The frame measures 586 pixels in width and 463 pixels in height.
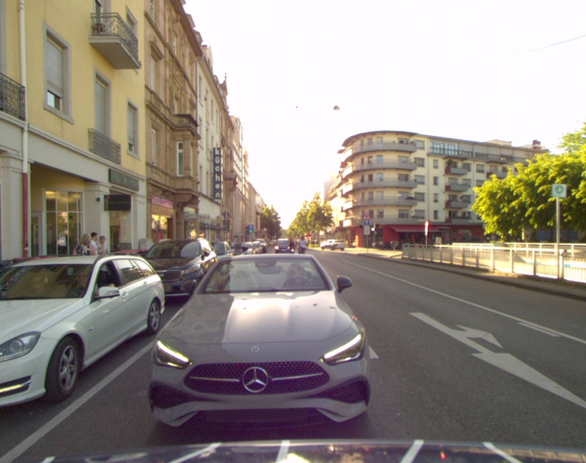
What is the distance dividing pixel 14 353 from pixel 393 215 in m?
60.9

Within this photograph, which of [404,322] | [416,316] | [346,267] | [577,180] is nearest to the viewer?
[404,322]

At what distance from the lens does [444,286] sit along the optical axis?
13717 mm

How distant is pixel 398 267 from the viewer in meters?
22.2

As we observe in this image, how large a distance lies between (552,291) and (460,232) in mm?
59708

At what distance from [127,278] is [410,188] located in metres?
61.3

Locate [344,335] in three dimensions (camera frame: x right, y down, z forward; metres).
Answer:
(0.45, 0.91, 3.41)

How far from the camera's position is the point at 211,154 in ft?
119

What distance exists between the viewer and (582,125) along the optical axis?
42131mm

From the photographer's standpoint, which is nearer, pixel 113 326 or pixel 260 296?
pixel 113 326

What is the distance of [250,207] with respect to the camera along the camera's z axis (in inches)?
3096

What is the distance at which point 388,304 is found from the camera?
983 centimetres

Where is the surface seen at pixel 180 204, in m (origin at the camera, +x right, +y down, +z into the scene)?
(-6.97, -1.65, 24.20)

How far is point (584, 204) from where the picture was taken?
27444 millimetres

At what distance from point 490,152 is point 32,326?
7835cm

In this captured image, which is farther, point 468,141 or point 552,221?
point 468,141

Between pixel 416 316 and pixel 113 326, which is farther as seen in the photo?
pixel 416 316

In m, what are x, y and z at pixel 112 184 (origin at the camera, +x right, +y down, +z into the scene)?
(-7.02, -1.80, 15.17)

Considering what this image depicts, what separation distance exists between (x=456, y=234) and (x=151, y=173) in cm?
5955

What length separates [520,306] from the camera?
32.2 ft

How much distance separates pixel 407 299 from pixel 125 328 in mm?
7535

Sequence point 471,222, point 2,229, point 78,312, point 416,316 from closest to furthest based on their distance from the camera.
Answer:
point 78,312, point 416,316, point 2,229, point 471,222

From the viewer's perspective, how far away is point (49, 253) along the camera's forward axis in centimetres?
1531
